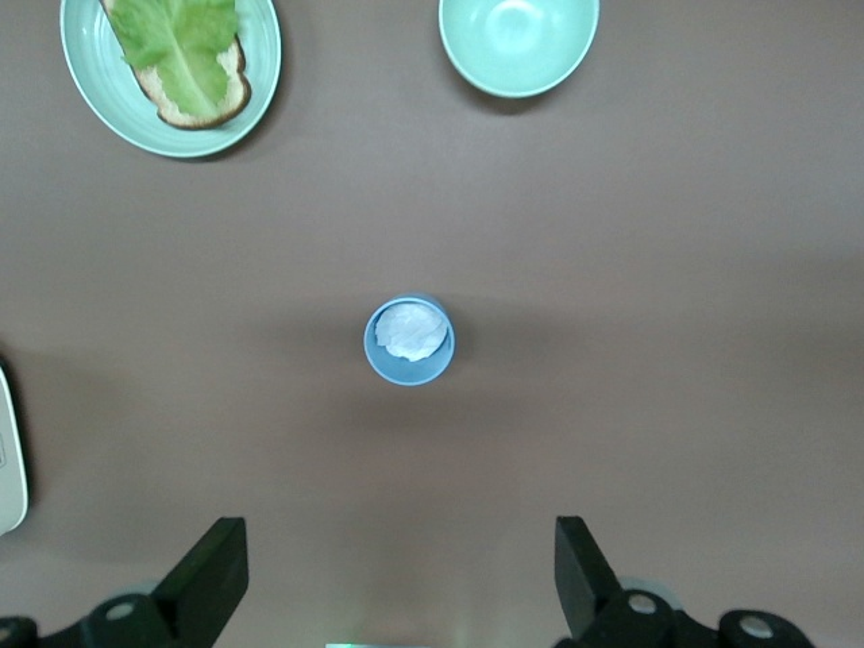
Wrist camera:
### In gripper-forward terms, how far away is the cup located at [409, 340] from the tips?
A. 8cm
B. 18cm
C. 38cm
D. 80cm
C

### In the camera's picture, would you move the gripper up or down to point at the cup located at [409, 340]?
A. down
B. up
B

